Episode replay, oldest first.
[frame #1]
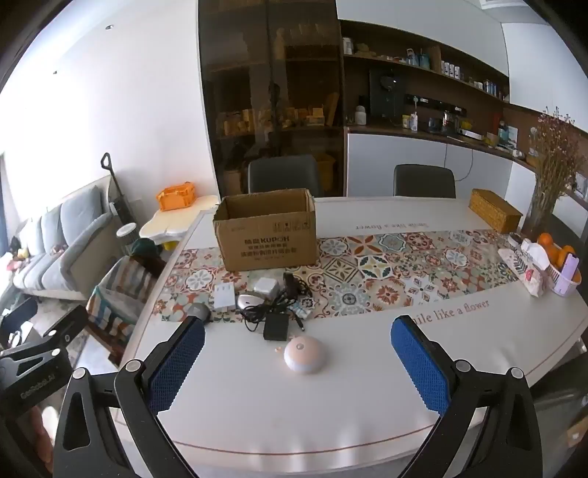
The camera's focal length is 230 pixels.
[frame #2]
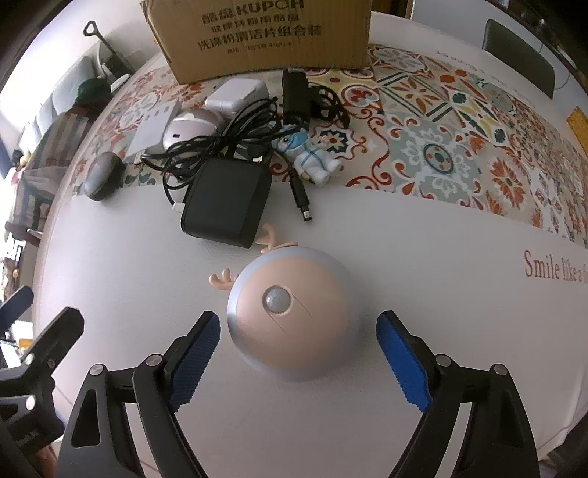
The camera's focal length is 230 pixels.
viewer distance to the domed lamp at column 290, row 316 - 0.097 meters
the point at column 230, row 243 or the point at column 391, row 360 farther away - the point at column 230, row 243
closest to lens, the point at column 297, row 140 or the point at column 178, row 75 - the point at column 297, row 140
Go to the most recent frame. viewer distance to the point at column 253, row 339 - 0.097 meters
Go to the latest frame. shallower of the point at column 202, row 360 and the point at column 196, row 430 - the point at column 202, row 360
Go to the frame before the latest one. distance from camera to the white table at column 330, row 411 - 0.286 meters
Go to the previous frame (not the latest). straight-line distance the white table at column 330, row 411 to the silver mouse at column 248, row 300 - 0.268 meters
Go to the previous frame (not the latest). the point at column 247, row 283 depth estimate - 0.533 meters
